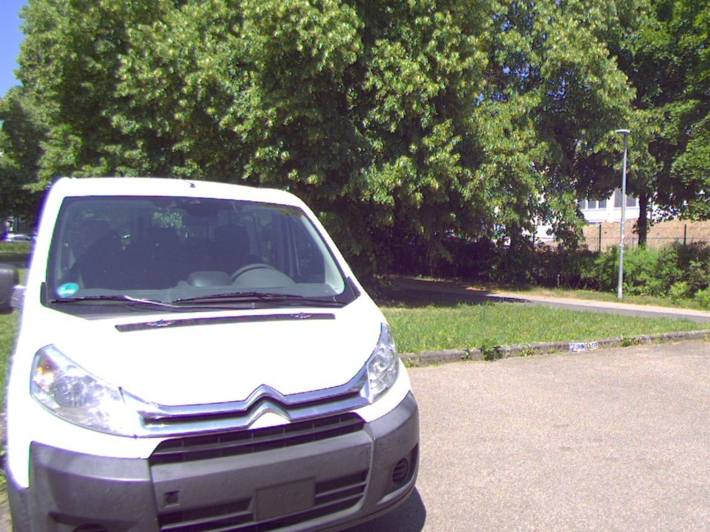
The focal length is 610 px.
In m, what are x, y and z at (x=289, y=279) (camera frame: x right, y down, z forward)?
(-0.50, 0.10, 5.02)

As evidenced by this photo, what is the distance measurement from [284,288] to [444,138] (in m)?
8.23

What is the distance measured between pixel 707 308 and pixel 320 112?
1044 centimetres

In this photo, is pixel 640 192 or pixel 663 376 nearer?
pixel 663 376

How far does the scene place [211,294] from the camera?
474cm

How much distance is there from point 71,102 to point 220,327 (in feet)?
58.9

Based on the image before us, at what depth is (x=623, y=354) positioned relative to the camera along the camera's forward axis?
8.25 m

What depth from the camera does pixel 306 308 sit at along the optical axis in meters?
3.63

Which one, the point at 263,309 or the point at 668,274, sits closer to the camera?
the point at 263,309

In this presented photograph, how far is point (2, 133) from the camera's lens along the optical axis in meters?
38.2

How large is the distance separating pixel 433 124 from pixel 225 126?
4280 mm

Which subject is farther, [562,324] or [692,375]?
[562,324]

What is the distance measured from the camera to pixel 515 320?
11.2m

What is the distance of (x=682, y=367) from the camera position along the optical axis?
7.46 meters

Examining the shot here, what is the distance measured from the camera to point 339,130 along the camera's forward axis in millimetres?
13606

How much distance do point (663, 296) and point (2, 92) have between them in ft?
115

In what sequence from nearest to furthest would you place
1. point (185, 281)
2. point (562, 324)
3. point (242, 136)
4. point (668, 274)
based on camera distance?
1. point (185, 281)
2. point (562, 324)
3. point (242, 136)
4. point (668, 274)

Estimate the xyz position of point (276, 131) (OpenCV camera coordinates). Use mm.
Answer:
(-1541, -2613, 12685)

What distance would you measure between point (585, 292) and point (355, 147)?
352 inches

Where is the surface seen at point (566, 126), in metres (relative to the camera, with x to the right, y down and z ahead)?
(7.82, -4.97, 21.68)

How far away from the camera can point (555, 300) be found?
50.7ft

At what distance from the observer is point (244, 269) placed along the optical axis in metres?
5.99

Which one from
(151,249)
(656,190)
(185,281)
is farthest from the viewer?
(656,190)
